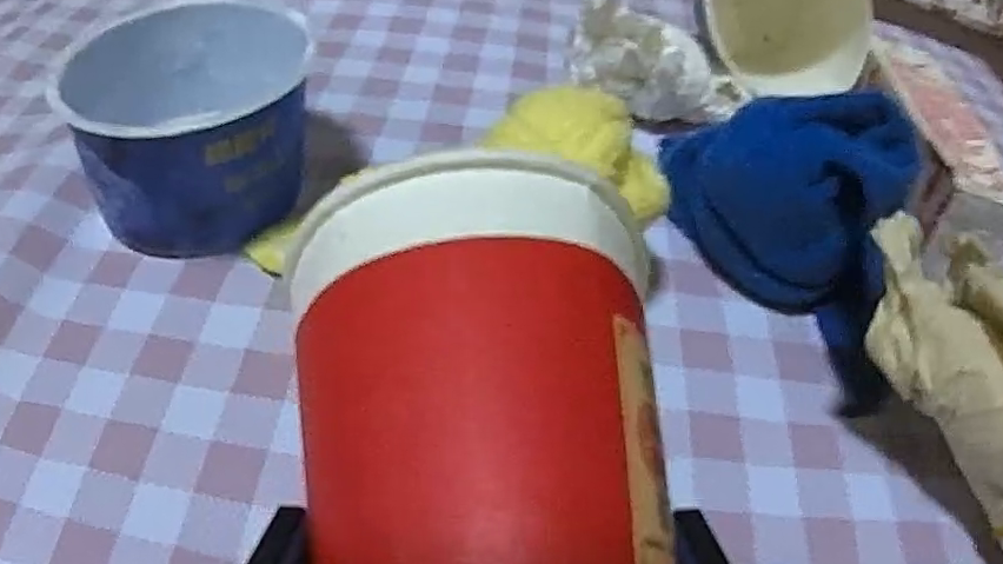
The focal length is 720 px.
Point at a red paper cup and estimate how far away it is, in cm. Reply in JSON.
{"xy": [477, 433], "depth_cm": 9.1}
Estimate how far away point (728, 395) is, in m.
0.186
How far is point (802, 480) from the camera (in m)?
0.169
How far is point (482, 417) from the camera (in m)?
0.092
